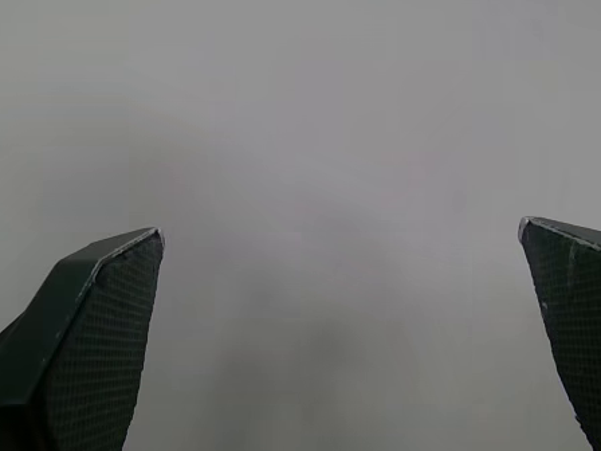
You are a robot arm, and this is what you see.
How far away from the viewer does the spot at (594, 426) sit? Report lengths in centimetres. 7.8 centimetres
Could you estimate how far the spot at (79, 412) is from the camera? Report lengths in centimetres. 6.5 centimetres
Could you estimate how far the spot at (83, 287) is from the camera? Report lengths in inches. 2.7 inches
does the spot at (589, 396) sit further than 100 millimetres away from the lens no
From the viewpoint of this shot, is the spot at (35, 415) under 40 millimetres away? no
